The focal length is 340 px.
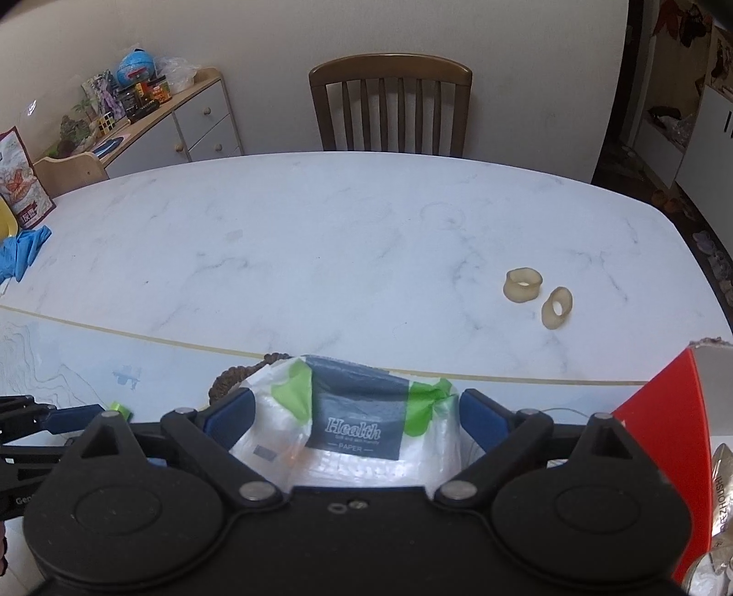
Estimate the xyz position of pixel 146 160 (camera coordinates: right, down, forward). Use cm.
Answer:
(-51.4, -36.8, 64.4)

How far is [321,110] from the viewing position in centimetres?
87.2

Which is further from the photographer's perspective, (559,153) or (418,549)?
(559,153)

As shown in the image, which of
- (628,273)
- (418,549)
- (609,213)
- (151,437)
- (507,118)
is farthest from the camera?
(507,118)

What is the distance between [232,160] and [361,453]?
1.505 feet

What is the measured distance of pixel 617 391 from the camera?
0.655 ft

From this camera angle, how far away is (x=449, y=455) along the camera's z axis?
5.02 inches

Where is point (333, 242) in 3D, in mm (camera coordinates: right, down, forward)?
(-25, -66, 313)

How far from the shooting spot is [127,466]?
0.05 meters

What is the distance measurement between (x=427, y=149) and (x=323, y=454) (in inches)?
40.94

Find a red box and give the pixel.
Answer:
(664, 439)

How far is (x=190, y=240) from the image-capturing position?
1.118 ft

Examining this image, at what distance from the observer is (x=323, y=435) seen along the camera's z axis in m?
0.14

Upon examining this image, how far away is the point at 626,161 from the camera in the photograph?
1.81 metres

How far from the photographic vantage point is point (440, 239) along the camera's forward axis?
1.005ft

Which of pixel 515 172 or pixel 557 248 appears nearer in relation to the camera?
pixel 557 248

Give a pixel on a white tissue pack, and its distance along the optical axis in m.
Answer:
(353, 427), 0.146 m

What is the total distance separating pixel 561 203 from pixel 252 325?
356 millimetres

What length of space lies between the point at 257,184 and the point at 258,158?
0.247 ft
